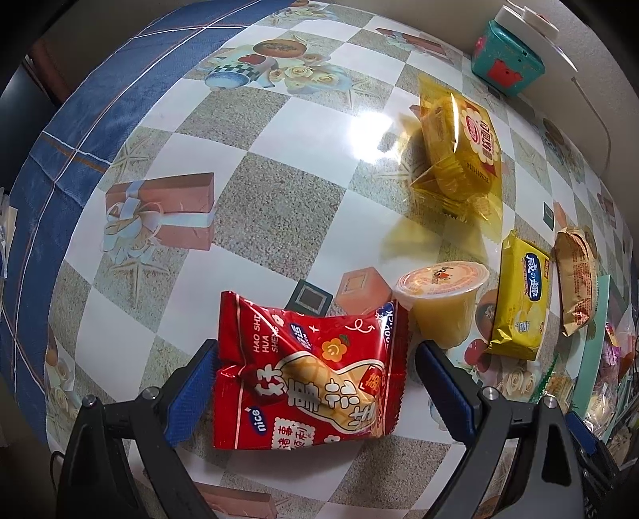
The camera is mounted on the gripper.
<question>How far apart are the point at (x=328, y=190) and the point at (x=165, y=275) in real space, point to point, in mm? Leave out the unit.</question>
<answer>107</answer>
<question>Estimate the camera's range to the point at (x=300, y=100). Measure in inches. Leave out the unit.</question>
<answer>5.8</answer>
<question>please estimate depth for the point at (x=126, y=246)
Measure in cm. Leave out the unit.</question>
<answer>12.1</answer>
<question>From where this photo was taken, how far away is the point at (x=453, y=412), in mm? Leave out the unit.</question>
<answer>69</answer>
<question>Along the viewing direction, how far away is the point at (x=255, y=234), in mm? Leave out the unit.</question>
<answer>130</answer>
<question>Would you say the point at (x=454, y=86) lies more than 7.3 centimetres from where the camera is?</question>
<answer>yes</answer>
